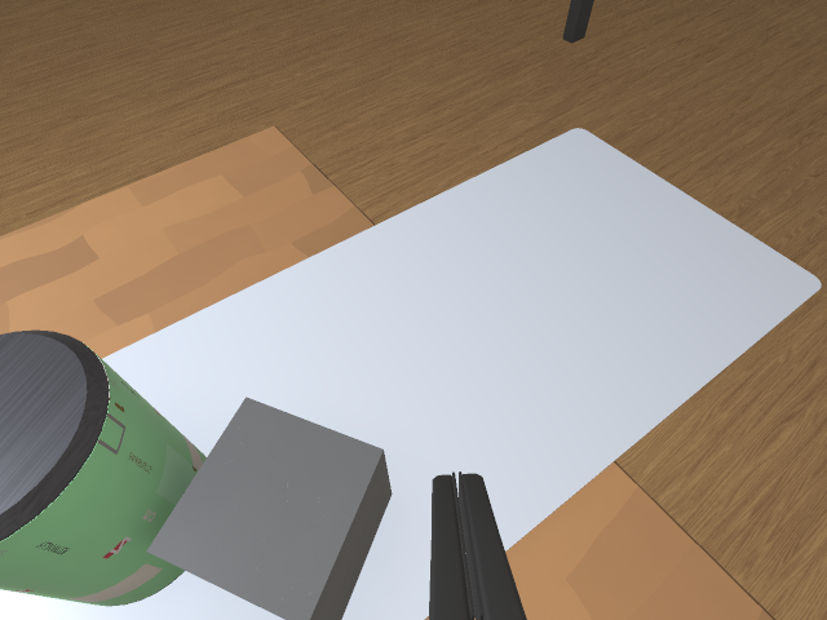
<question>How far forward is the can seen at column 83, row 475, measured from the fingertips along where the gripper points? I need it in mm. No need to be exact.</question>
<answer>approx. 17 mm</answer>
<question>My fingers need to get to the cube seen at column 281, row 514. Left or right, up or down, forward or back, by how much each? I need it in mm. No need to be exact.</question>
<answer>57 mm to the left, 48 mm down and 32 mm forward</answer>
<question>Does the can seen at column 83, row 475 lie on the left-hand or right-hand side of the gripper?</question>
<answer>left</answer>
